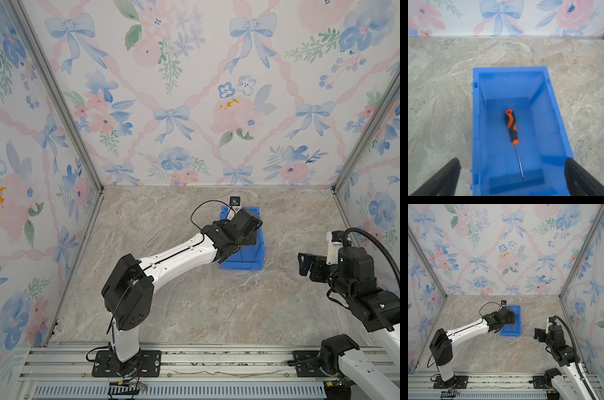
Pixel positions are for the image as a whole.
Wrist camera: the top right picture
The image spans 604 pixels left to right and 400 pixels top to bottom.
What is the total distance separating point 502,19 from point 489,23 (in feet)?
0.161

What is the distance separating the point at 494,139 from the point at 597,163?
0.272m

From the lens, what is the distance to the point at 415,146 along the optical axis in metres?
0.255

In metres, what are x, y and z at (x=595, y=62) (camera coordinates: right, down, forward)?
(0.347, -0.127, 0.407)

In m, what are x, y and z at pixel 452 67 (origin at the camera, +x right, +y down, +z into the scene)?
(-0.161, -0.085, 0.345)

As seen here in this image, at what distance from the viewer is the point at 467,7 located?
353 mm

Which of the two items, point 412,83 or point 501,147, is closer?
point 501,147

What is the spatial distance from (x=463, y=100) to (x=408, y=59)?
21.1 cm

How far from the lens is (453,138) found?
26.7 cm

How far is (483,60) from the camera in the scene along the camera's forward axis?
366mm

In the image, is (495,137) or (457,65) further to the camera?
(457,65)

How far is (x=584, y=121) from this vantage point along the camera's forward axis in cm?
30.9

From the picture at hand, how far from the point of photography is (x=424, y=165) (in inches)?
9.53

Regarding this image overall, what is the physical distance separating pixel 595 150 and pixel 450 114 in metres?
0.393

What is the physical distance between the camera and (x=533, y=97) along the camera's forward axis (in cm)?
29.0

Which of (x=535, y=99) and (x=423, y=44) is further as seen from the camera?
(x=423, y=44)

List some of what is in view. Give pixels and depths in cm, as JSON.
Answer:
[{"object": "screwdriver", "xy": [511, 125], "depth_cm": 26.4}, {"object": "blue bin", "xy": [546, 119], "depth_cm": 22.2}]

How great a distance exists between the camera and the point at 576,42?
0.446 m
